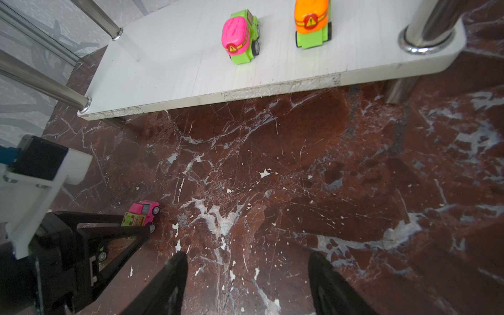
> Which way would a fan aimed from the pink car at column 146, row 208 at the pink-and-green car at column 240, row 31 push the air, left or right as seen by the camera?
right
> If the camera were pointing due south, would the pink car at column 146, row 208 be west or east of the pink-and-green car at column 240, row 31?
east
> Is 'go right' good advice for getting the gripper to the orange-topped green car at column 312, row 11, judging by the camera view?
yes
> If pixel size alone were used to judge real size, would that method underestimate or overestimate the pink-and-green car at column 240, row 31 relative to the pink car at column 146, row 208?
overestimate
